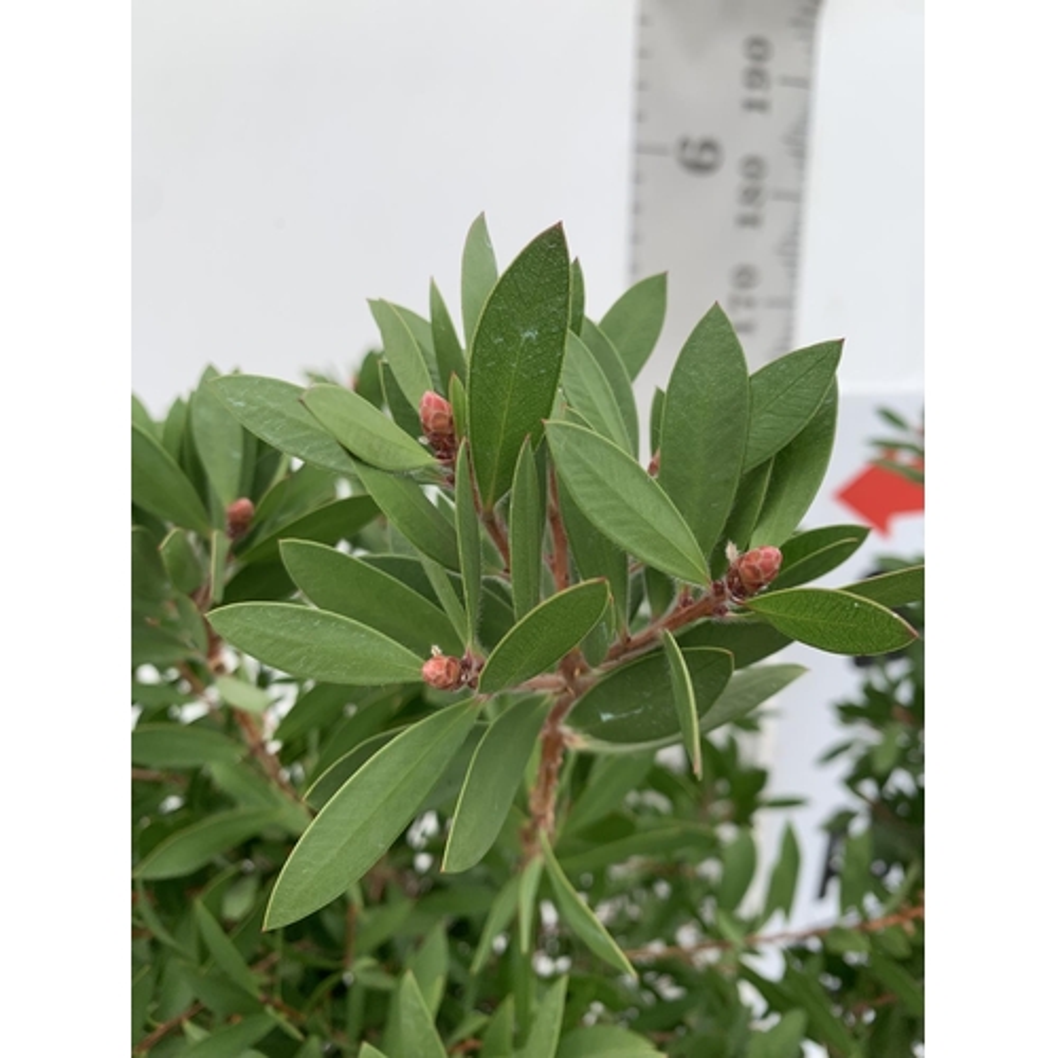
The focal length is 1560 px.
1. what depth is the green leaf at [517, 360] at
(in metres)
0.330 m, roughly.
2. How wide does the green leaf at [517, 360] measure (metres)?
Just about 0.019 m.
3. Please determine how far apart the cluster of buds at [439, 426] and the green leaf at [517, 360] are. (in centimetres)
Approximately 2.7 cm.
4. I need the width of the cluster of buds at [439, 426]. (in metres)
Around 0.007 m, I'd say.
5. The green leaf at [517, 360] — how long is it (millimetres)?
Approximately 61 mm.
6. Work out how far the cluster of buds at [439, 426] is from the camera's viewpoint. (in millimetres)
Roughly 347 mm.
